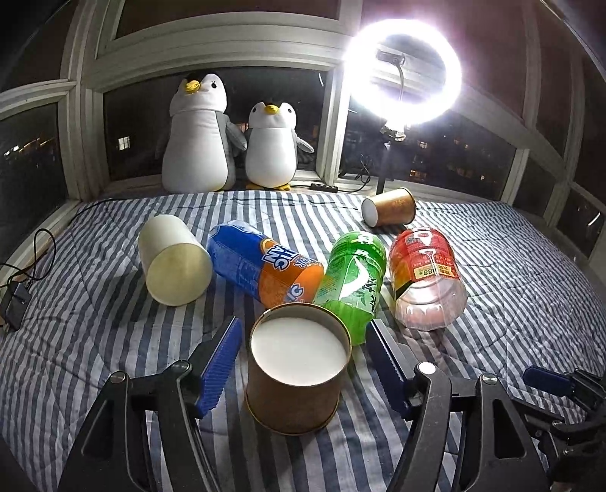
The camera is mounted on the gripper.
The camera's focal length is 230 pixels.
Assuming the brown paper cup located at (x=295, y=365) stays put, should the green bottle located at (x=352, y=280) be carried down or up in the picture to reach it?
down
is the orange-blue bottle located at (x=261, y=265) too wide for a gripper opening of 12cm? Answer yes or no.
no
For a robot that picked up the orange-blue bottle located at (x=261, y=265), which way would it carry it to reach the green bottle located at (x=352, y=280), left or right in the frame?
right
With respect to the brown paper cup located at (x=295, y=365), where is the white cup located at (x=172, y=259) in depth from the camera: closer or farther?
farther
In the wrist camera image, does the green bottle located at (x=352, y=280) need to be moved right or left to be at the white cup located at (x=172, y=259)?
left
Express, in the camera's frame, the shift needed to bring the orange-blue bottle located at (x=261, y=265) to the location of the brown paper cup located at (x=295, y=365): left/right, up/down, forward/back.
right 3cm, down 4cm and back 10cm
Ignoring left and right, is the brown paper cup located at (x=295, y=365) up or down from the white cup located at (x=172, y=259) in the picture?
down
